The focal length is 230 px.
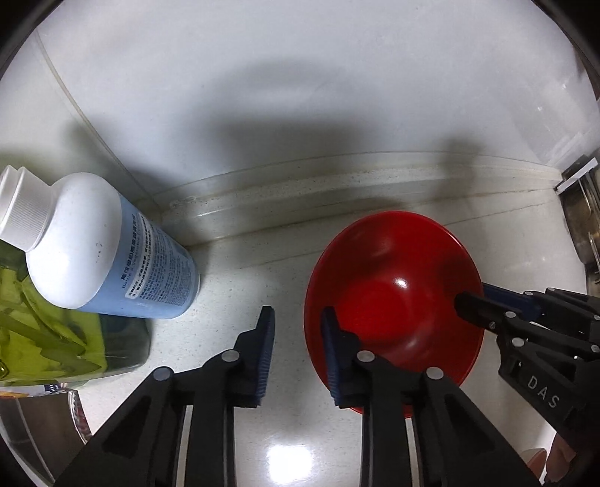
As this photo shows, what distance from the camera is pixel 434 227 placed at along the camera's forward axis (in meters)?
0.139

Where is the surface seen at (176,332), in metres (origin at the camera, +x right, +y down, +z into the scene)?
(-0.106, 0.067, 0.174)

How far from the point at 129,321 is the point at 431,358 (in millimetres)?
219

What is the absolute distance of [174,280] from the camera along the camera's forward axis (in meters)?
0.121

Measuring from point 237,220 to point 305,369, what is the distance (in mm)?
130

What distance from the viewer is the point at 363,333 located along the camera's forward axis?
16.4cm

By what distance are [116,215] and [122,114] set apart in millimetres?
46

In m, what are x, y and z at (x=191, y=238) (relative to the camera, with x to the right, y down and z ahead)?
(-0.086, -0.014, 0.174)

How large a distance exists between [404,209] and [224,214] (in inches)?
6.77

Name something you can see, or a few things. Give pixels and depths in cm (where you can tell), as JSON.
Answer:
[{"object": "green packet", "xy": [37, 337]}, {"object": "blue label", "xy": [147, 265], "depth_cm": 9.4}, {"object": "pale speckled table", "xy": [240, 295], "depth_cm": 18.6}, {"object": "red bowl", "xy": [393, 299], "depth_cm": 17.1}]

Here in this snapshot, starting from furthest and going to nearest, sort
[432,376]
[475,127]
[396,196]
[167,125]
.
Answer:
1. [396,196]
2. [475,127]
3. [167,125]
4. [432,376]

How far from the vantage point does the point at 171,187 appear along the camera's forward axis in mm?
124

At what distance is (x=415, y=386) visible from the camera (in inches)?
2.45

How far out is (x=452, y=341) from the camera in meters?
0.126

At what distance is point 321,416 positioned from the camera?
156 millimetres

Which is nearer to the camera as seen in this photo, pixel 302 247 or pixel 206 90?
pixel 206 90

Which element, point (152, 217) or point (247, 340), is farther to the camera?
point (152, 217)

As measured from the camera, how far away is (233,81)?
72 millimetres
